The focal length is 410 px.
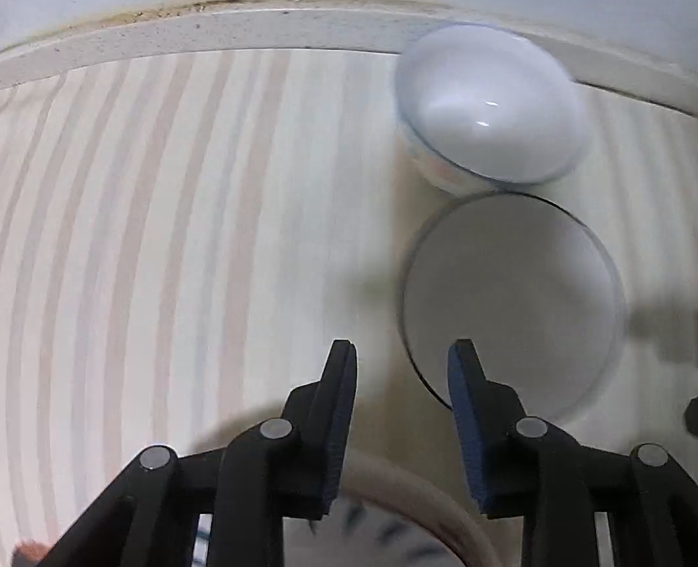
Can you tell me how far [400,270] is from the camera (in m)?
0.232

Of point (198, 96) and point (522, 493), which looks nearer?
point (522, 493)

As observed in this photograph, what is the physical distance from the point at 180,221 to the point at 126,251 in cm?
4.2

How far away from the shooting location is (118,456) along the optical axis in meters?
0.203

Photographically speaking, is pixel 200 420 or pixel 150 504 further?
pixel 200 420

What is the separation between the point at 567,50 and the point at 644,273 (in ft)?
0.601

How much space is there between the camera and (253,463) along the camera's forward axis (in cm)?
6.6

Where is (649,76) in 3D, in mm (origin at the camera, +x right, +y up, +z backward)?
(256, 176, -246)

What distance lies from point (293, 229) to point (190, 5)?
205 mm

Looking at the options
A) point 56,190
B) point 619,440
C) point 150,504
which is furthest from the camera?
point 56,190

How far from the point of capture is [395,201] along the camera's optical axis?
243mm

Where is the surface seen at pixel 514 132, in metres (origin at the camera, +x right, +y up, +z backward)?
(0.114, 0.105, -0.254)

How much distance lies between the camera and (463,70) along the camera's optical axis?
0.231 metres

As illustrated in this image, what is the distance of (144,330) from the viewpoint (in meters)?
0.224

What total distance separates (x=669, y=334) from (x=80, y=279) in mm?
404

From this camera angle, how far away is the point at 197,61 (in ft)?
0.908

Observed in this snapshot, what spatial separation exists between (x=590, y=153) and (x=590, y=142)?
12mm

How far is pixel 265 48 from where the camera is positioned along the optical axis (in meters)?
0.283

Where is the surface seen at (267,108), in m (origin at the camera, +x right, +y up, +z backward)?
(-0.060, 0.121, -0.263)

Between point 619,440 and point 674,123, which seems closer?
point 619,440

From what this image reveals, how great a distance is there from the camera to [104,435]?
0.206 metres

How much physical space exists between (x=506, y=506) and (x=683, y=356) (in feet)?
0.836

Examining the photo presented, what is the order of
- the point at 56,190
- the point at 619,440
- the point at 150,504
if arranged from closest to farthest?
the point at 150,504 → the point at 619,440 → the point at 56,190
